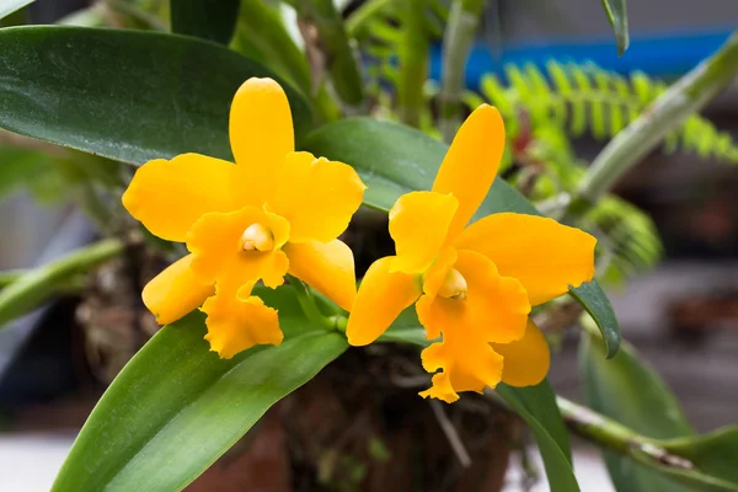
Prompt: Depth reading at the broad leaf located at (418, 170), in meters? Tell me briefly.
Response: It's 0.278 m away.

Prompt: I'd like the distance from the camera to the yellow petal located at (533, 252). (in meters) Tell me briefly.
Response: Somewhere near 0.248 m.

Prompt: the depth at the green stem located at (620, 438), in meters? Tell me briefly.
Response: I'd say 0.342 m.

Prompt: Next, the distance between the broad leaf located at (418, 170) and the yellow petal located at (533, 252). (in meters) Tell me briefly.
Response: Around 0.047 m, point to point.

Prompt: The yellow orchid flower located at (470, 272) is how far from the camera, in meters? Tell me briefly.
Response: It's about 0.246 m away.

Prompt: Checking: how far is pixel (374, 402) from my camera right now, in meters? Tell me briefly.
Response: Maybe 0.372 m.

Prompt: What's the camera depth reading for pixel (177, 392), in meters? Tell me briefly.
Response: Maybe 0.255 m.

